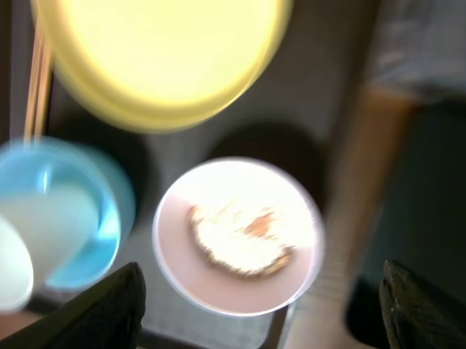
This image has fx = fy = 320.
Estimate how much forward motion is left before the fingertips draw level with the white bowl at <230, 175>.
6 in
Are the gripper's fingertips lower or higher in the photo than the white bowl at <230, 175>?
Lower
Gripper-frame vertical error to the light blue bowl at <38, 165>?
1 in down
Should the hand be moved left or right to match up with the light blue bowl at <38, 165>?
Left
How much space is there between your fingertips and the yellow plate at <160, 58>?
8 in
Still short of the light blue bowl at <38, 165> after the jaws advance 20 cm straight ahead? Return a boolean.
False
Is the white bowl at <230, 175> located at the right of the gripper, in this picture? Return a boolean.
False
